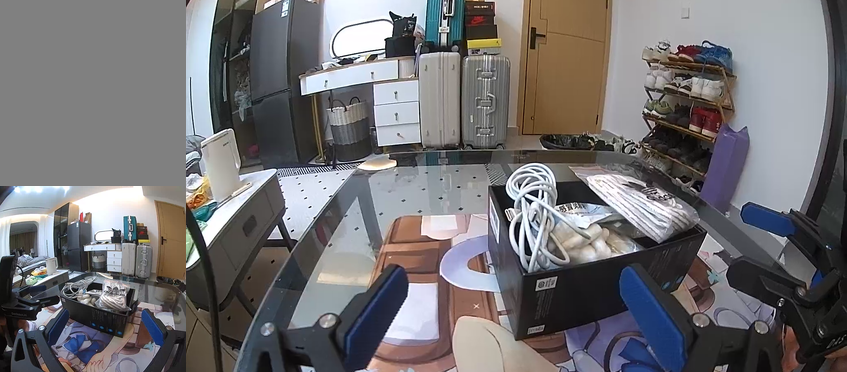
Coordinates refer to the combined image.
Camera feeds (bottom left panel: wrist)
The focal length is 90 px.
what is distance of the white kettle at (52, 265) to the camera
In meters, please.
1.103

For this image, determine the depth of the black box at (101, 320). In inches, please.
6.7

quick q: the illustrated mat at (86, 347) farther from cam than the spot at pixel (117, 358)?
yes

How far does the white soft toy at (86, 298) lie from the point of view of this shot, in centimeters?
21.6

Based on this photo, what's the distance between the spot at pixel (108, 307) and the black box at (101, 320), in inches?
1.4

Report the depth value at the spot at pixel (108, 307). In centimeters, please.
16.3

